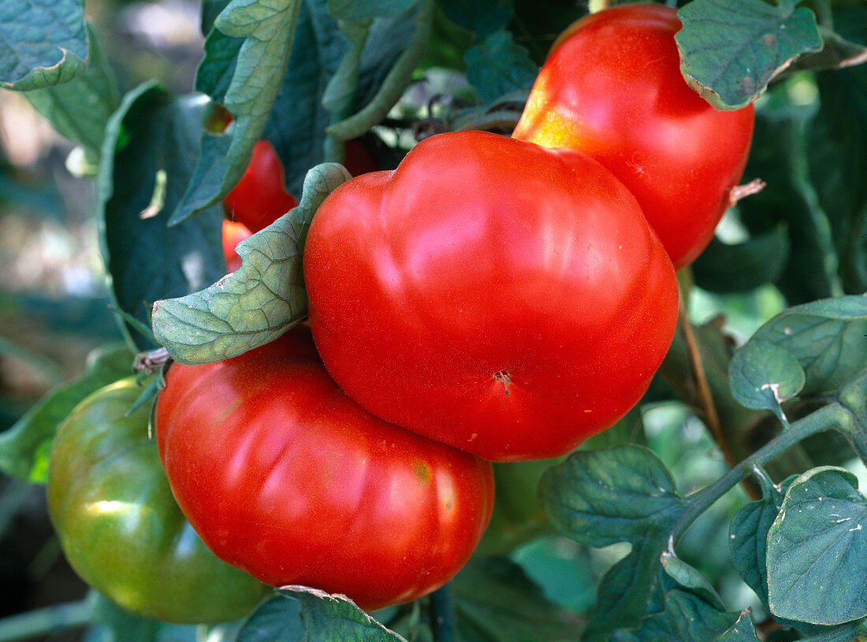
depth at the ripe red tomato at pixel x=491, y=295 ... 23.8 cm
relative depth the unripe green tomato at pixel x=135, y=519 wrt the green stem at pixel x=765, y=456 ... 5.8 cm
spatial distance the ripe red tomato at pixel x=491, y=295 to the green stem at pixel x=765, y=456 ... 8.2 cm
